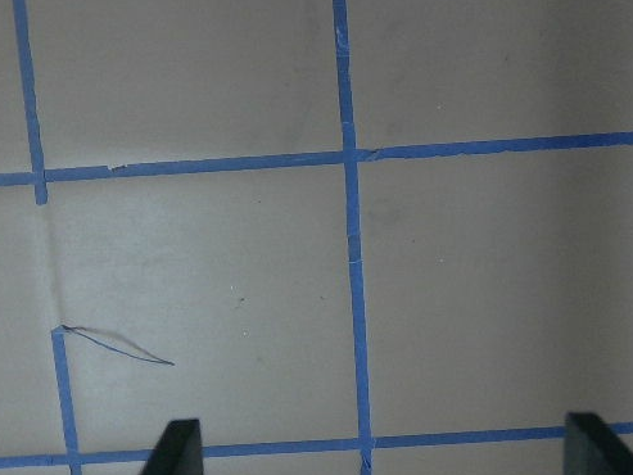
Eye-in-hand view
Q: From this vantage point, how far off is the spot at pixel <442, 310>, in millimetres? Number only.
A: 484
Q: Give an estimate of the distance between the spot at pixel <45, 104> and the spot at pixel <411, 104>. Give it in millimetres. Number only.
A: 284
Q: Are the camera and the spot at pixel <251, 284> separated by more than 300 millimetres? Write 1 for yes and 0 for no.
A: 1
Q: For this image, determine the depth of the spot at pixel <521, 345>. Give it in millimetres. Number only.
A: 488
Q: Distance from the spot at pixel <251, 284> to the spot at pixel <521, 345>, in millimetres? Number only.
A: 227
